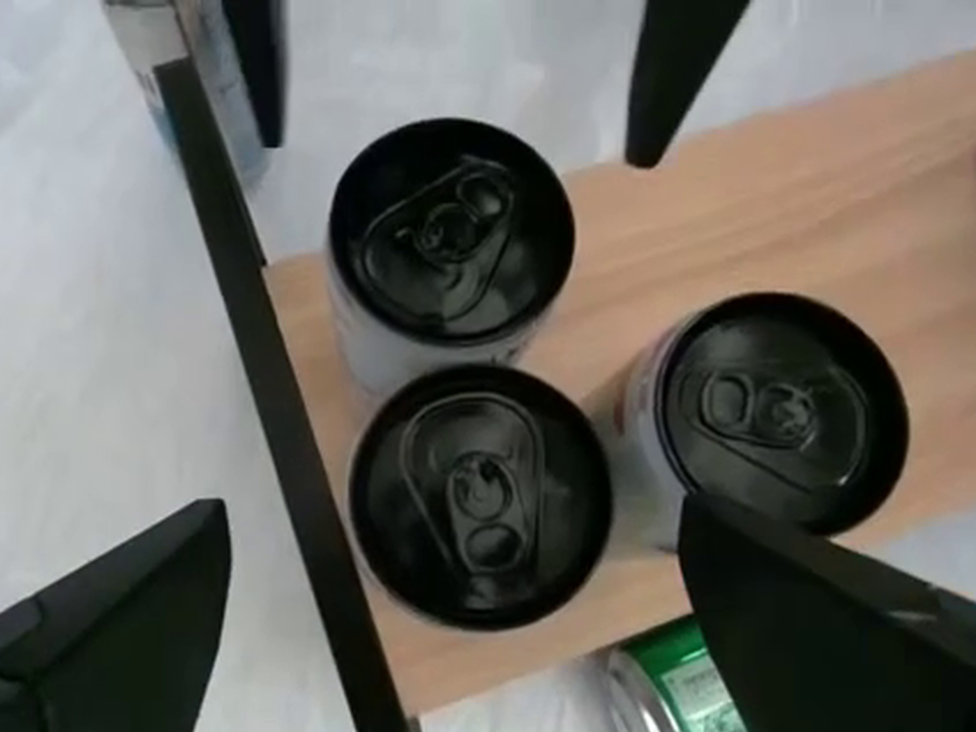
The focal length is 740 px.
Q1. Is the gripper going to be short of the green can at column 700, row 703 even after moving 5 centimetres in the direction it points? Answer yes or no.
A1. yes

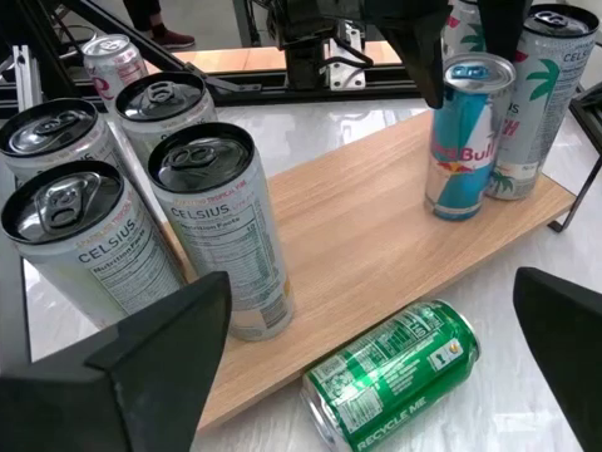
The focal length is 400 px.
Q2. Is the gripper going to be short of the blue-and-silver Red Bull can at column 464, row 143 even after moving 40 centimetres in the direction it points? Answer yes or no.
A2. no

